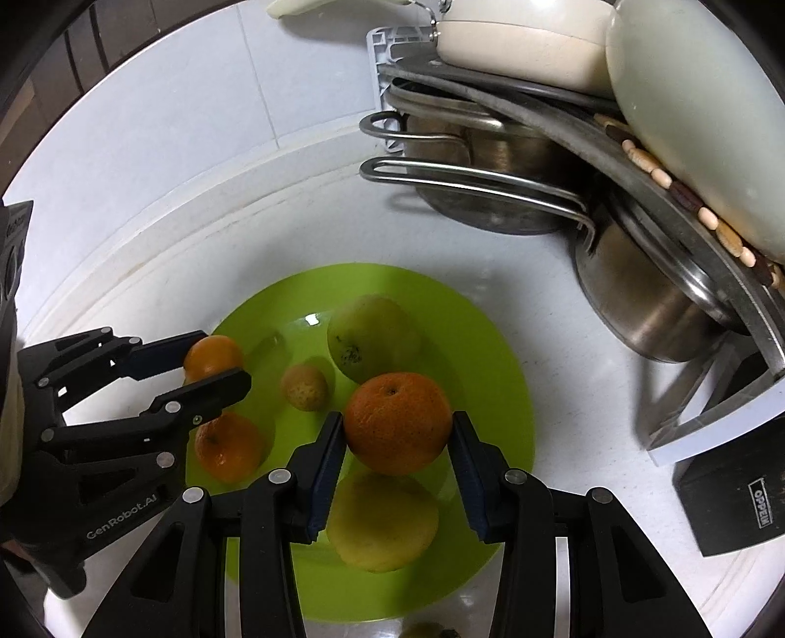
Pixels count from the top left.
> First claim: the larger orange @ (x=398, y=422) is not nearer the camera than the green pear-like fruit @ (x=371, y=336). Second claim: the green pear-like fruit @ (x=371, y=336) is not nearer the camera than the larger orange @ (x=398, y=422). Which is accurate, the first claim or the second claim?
the second claim
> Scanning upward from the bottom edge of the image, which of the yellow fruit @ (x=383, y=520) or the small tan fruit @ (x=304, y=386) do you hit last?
the small tan fruit
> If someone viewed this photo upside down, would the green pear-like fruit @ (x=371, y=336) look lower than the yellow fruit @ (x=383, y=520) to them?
yes
